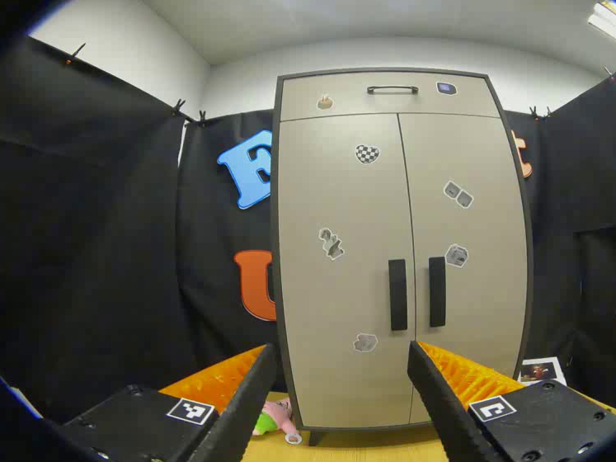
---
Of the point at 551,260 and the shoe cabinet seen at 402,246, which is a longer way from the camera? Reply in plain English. Looks like the point at 551,260.
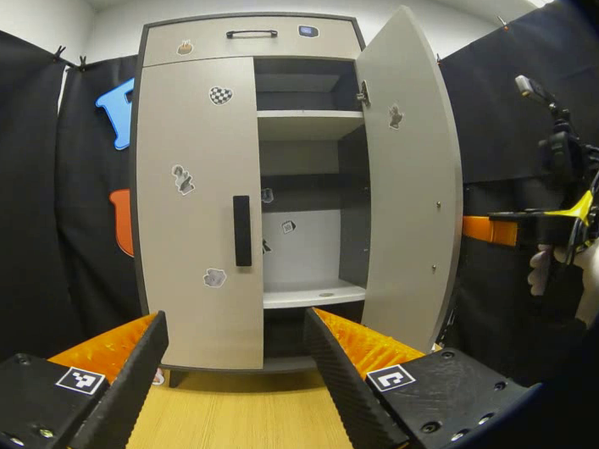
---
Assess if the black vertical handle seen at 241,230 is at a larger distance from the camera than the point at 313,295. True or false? False.
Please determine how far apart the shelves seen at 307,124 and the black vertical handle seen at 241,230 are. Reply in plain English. Just about 12.3 inches.
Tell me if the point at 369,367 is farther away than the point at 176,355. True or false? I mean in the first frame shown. False.
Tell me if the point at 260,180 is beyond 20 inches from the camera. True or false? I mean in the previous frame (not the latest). True.
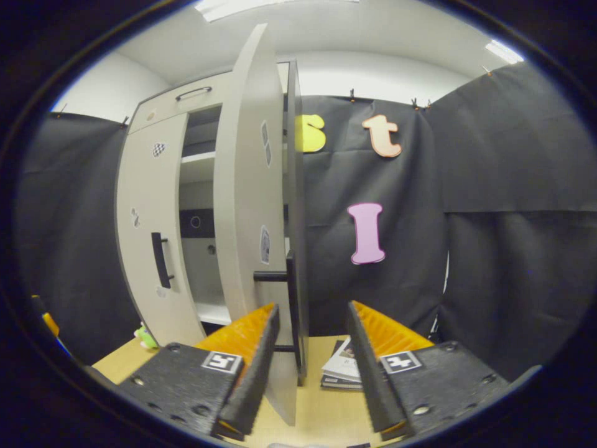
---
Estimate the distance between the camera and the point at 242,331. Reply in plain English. Roughly 3.4 inches.
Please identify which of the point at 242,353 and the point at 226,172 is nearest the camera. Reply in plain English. The point at 242,353 is in front.
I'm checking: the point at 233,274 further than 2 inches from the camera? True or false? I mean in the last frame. True.
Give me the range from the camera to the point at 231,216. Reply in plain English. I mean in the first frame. It's 42.6 inches away.
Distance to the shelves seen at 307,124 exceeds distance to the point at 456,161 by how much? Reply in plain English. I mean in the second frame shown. Around 10.7 inches, I think.
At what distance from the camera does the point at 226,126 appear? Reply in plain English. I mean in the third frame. 4.1 inches from the camera.
